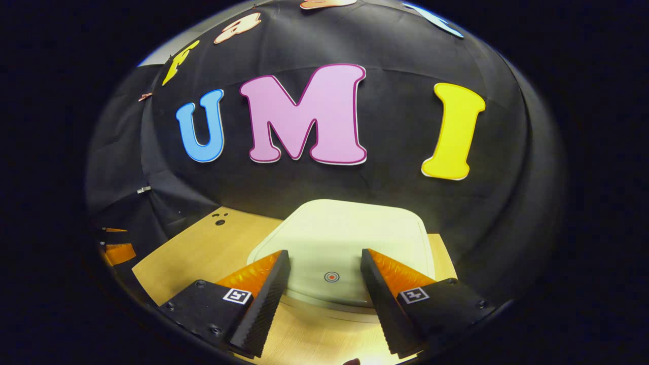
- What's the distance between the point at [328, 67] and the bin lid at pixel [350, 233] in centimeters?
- 39.8cm
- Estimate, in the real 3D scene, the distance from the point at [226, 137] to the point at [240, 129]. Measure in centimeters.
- 7.6cm
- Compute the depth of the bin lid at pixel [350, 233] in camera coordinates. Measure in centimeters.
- 20.4cm
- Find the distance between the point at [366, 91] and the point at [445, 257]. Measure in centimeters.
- 63.7cm
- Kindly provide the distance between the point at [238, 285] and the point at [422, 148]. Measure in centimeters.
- 43.6cm
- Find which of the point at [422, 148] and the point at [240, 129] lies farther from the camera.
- the point at [240, 129]
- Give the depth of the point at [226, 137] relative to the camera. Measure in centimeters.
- 45.2cm
